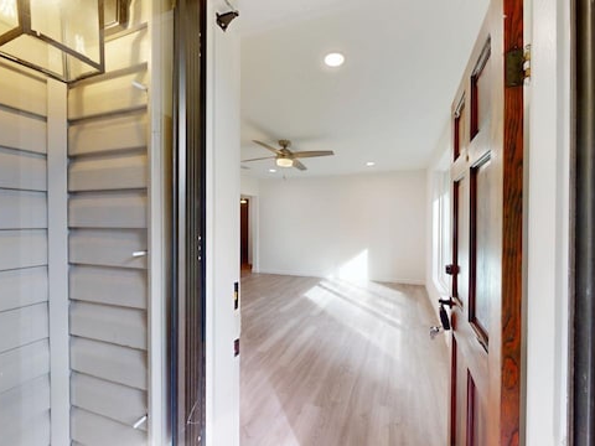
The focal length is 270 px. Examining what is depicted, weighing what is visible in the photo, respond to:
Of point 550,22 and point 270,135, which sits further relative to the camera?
point 270,135

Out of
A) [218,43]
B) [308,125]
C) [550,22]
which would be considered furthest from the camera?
[308,125]

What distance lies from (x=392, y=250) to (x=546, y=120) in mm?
5835

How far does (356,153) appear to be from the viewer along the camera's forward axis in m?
4.49

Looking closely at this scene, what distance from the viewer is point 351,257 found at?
6.40 metres

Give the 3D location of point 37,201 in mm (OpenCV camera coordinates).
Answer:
(-1062, -90, 1232)

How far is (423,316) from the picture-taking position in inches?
152

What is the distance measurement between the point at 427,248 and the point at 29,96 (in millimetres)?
5883

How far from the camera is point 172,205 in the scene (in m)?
0.99

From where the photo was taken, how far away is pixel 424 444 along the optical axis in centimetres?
166

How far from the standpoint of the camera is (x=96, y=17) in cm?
108

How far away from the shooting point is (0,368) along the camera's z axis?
46.3 inches

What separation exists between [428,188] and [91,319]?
5.53 m

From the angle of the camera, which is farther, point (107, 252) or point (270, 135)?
point (270, 135)

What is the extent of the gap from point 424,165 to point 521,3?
515 cm

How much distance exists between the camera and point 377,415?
1925 millimetres

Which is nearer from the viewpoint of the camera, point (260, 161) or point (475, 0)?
point (475, 0)

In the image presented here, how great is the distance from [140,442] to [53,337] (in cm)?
59

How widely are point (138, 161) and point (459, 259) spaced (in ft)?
4.70

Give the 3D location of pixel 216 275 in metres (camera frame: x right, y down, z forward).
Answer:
(-0.29, 0.19, 1.03)

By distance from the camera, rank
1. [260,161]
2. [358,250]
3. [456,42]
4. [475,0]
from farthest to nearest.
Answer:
[358,250] > [260,161] > [456,42] > [475,0]

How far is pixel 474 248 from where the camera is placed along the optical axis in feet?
3.25

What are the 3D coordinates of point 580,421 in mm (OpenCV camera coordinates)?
(511, 358, 446)
